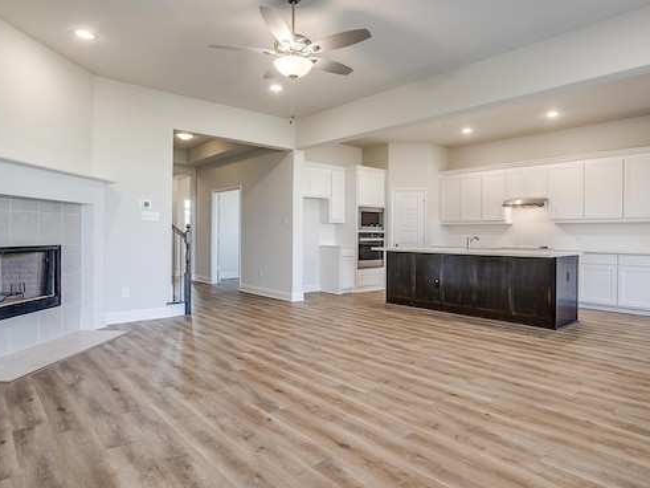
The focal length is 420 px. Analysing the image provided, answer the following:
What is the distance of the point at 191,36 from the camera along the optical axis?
4.06 metres

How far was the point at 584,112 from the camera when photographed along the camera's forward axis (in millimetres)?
6046

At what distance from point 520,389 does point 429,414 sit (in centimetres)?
87

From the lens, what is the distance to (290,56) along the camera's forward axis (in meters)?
3.38

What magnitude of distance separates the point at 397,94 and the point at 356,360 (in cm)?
337

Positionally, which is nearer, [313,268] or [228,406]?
[228,406]

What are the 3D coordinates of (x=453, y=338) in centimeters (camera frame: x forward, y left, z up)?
(450, -140, -103)

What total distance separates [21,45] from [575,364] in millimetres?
5846

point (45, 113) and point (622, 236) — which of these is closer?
point (45, 113)

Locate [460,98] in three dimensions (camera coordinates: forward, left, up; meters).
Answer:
(4.60, -1.51, 1.62)

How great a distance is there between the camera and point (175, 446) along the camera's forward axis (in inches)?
89.9

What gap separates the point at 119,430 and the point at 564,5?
4447 millimetres

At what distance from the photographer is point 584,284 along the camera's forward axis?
6.35 meters

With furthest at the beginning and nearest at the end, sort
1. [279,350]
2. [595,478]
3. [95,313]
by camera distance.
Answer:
[95,313] → [279,350] → [595,478]

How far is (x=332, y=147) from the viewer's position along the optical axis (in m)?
8.41

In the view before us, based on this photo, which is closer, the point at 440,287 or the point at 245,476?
the point at 245,476

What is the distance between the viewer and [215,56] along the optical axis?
4.48m

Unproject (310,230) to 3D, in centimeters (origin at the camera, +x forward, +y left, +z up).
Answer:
(832, 27, 28)

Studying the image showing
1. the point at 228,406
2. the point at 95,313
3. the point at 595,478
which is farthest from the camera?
the point at 95,313

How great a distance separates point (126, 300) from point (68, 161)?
181 cm

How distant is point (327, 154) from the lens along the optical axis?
8.31 meters

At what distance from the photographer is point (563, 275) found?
4.96 metres

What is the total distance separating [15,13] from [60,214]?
6.31 feet
